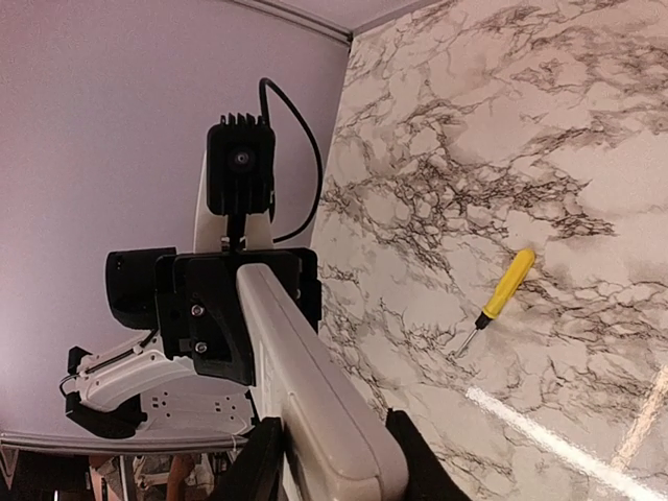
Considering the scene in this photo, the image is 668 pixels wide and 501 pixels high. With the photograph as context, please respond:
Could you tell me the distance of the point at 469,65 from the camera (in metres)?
0.408

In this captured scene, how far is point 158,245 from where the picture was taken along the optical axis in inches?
25.81

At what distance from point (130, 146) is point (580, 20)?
72.3 cm

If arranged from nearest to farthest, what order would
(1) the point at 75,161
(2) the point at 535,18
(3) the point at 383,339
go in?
(2) the point at 535,18
(3) the point at 383,339
(1) the point at 75,161

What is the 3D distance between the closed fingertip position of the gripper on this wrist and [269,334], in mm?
34

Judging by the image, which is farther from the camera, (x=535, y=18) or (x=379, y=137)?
(x=379, y=137)

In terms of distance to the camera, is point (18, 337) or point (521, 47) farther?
point (18, 337)

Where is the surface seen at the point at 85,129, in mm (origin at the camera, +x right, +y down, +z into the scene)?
(-447, -219, 542)

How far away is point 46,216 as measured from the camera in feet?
1.763

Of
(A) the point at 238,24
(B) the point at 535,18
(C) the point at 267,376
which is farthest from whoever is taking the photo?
(A) the point at 238,24

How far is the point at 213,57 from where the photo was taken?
628mm

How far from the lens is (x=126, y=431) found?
39.6 centimetres

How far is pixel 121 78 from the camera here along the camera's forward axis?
55.3 cm

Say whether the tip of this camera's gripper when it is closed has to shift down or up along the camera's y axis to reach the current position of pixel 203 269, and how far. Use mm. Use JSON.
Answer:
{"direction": "up", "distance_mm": 40}

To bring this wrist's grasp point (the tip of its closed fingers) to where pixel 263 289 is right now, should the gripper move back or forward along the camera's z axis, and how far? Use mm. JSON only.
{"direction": "forward", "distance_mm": 46}

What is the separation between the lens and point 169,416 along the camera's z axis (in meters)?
0.445

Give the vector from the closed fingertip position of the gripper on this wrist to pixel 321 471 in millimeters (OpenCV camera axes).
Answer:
(-3, -7, -32)

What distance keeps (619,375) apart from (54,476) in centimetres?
116.8

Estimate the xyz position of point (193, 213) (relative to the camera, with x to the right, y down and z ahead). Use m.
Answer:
(-0.261, -0.068, 0.677)

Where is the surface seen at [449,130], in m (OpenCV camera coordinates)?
(0.162, -0.153, 0.437)

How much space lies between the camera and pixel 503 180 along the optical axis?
36.1 cm

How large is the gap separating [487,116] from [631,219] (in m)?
0.212

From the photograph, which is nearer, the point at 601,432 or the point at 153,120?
the point at 601,432

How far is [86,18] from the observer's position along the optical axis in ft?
1.587

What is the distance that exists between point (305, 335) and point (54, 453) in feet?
3.385

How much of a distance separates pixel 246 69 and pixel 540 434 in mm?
768

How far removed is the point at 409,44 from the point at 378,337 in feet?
1.543
